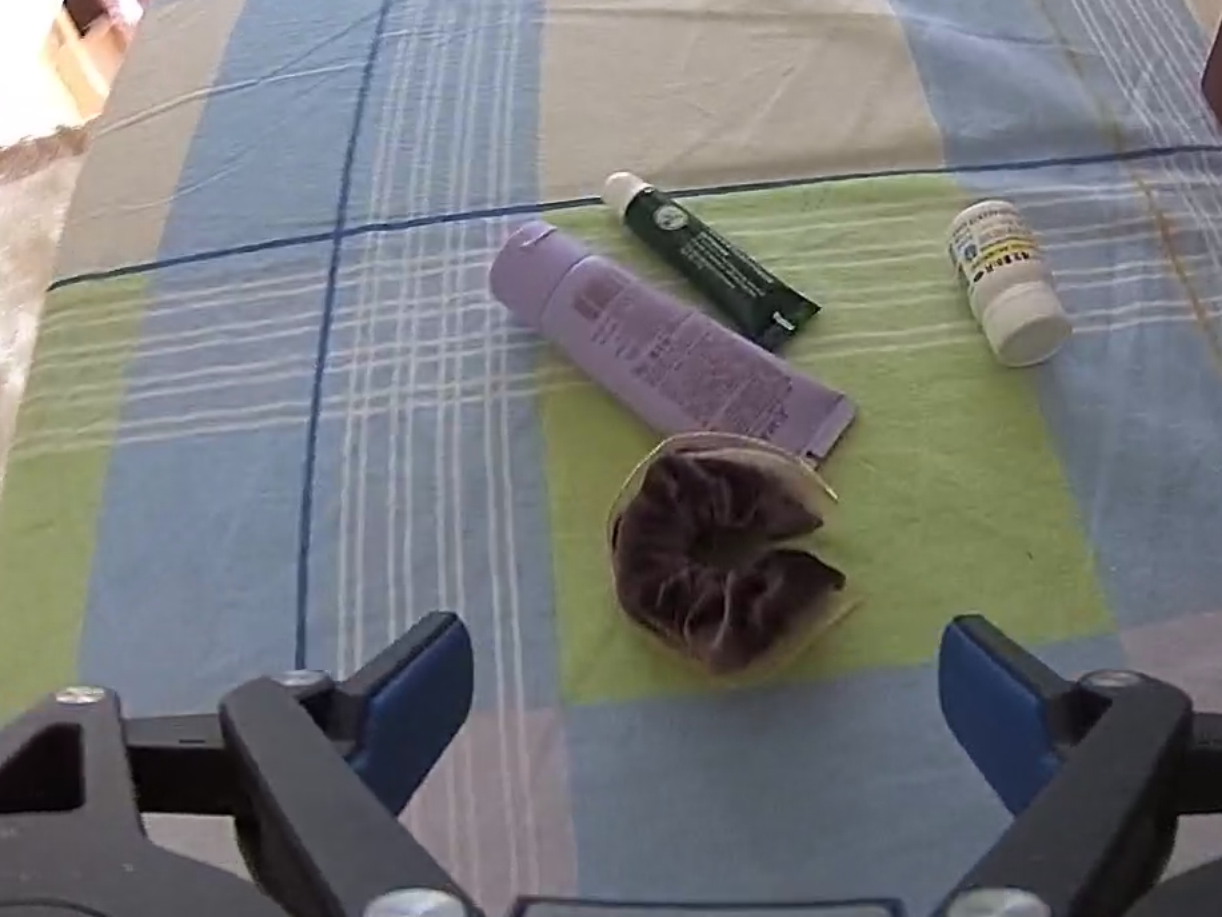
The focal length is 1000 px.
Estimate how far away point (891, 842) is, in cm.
22.2
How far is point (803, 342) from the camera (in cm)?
30.4
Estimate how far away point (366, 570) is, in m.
0.265
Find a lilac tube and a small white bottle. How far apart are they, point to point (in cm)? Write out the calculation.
Lilac tube: pixel (670, 347), depth ≈ 28.1 cm
Small white bottle: pixel (1010, 300), depth ≈ 28.3 cm
Offset across the image ≈ 10.1 cm
Depth offset = 28.3 - 28.1 = 0.2 cm
Total distance = √(offset across the image² + depth offset²) = √(10.1² + 0.2²) = 10.1 cm
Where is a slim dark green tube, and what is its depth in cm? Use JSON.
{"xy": [717, 267], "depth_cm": 30.9}
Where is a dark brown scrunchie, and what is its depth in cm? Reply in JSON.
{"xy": [723, 554], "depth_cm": 23.4}
